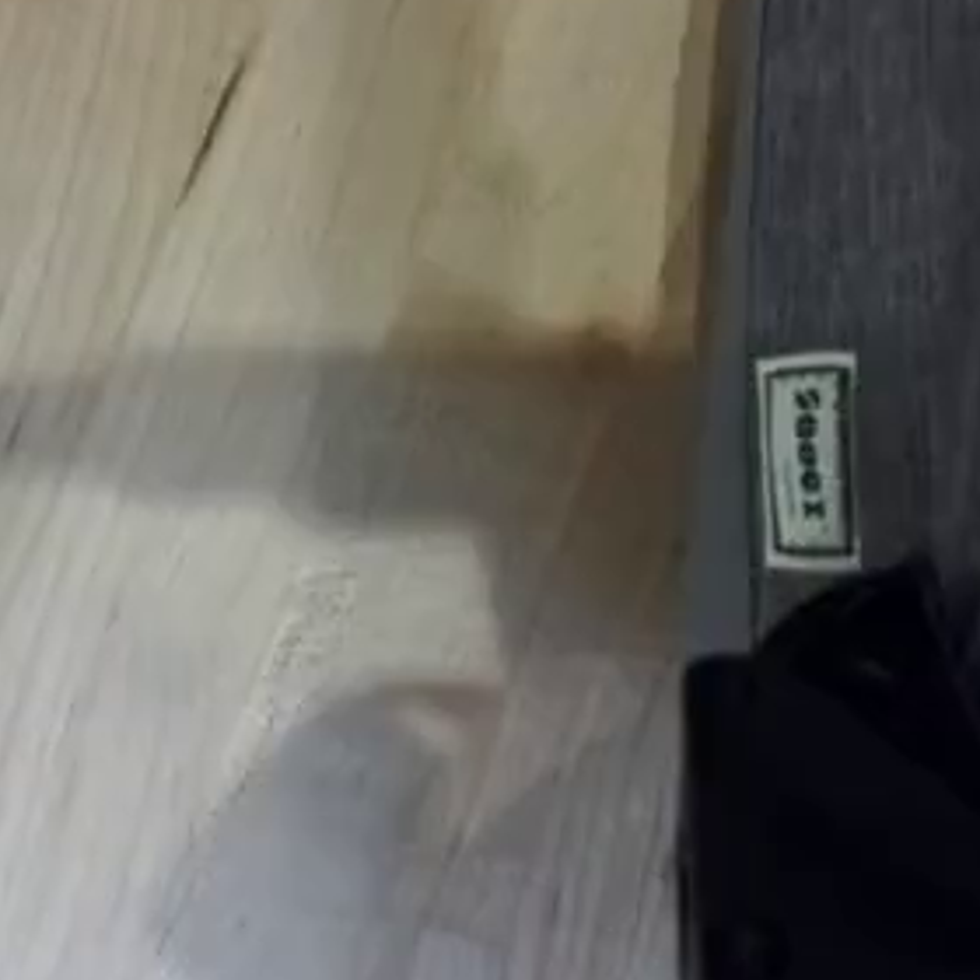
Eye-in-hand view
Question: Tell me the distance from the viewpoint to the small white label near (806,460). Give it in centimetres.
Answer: Roughly 20.6 cm.

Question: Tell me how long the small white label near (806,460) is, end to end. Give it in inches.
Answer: It's about 1.4 in long.

